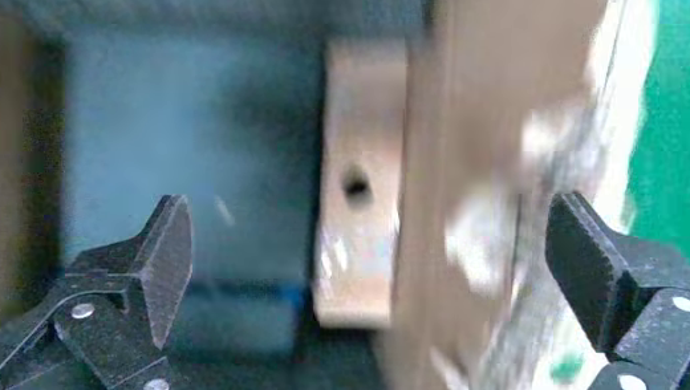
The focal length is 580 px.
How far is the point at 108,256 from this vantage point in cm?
11.7

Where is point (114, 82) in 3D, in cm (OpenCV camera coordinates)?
(-14.9, -7.3, 36.8)

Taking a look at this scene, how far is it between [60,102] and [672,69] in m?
0.378

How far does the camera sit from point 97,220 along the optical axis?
0.384 meters

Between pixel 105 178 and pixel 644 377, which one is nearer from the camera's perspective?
pixel 644 377

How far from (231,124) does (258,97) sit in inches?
0.98

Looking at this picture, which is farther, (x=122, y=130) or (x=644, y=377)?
(x=122, y=130)

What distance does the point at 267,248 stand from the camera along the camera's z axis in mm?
392

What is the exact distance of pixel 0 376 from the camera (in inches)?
3.48

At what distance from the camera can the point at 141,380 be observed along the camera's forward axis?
8.3 cm

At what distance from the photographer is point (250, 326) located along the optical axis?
39.7cm

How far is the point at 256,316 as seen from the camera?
399mm

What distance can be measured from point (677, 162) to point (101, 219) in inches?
14.58

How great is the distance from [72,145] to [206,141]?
86mm

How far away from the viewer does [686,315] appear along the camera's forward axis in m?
0.098

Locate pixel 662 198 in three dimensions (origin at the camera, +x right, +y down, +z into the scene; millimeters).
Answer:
(197, 2, 362)

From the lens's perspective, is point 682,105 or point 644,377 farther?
point 682,105

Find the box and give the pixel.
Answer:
(370,239)
